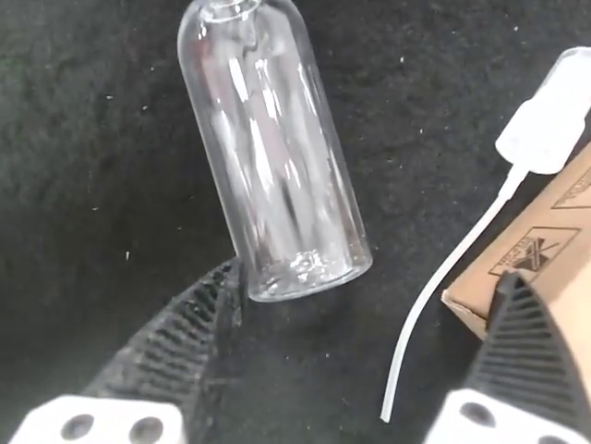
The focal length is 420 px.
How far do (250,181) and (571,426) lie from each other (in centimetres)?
10.0

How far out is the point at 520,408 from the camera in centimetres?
7.6

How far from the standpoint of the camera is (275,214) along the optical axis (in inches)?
5.28

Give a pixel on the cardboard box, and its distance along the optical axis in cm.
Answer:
(545,251), 13.0 cm

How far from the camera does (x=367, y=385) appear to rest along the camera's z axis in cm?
15.6

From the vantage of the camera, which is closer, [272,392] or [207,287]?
[207,287]

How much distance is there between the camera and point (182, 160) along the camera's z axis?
15.3 cm

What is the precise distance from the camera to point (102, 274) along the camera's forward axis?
153 millimetres

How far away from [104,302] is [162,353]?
0.074 meters

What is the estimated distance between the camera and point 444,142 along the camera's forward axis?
157mm

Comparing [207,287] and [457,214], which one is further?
[457,214]

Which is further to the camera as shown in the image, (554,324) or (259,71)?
(259,71)

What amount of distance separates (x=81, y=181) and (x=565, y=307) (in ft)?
0.518

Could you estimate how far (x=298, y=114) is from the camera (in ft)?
0.448

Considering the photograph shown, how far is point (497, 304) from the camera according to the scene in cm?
10.9

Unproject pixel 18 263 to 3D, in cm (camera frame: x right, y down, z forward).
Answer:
(-9.8, 1.7, 15.2)

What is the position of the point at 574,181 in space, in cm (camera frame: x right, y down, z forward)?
(9.7, -1.2, 14.3)

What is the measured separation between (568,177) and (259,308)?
0.120m
